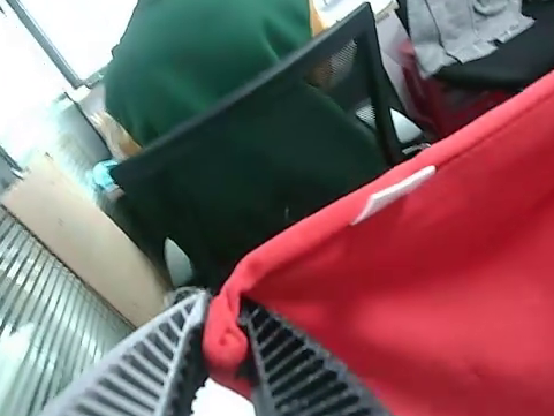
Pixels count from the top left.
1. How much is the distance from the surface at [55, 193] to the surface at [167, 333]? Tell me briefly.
124.4 centimetres or so.
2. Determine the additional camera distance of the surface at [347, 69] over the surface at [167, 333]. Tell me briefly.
Just about 71.1 centimetres.
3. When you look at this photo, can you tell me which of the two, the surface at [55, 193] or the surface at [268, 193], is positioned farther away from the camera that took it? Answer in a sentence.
The surface at [55, 193] is further.
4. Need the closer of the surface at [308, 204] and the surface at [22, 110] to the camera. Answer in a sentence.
I'd say the surface at [308, 204].
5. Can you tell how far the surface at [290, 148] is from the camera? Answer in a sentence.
That's 86.2 centimetres.
